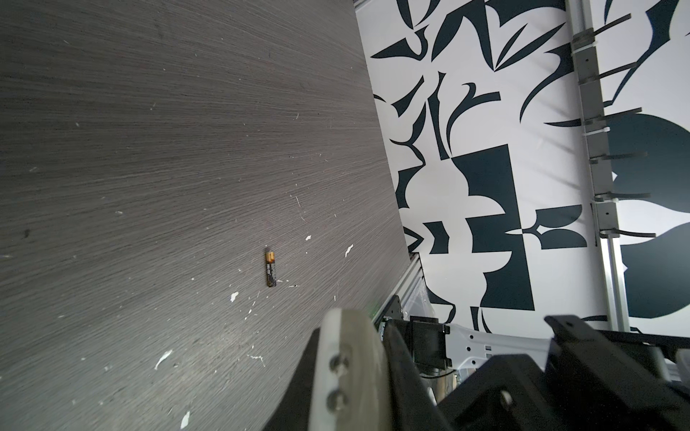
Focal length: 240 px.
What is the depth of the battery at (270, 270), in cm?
29.7
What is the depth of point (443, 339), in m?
0.424
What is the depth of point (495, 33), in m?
0.559
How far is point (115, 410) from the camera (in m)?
0.190
